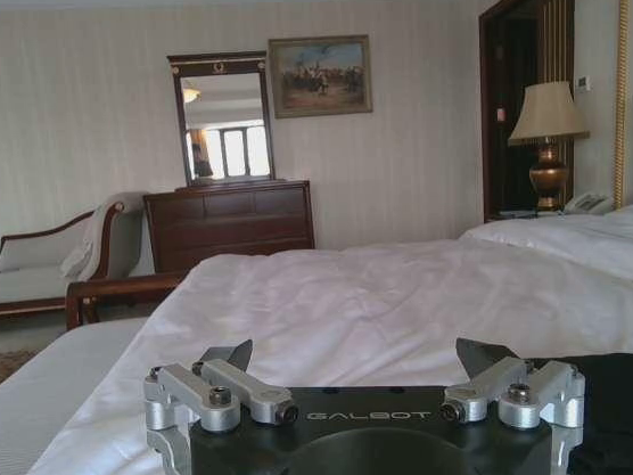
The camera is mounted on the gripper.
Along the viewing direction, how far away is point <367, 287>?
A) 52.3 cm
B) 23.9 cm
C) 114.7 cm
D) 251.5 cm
C
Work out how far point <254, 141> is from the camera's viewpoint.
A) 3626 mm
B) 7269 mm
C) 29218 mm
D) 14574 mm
A
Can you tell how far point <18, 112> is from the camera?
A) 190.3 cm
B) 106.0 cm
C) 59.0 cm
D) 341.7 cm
D
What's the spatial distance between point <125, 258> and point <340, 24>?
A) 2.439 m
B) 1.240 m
A
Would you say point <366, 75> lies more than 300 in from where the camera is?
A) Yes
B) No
B
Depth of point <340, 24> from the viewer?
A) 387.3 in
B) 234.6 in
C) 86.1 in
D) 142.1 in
D
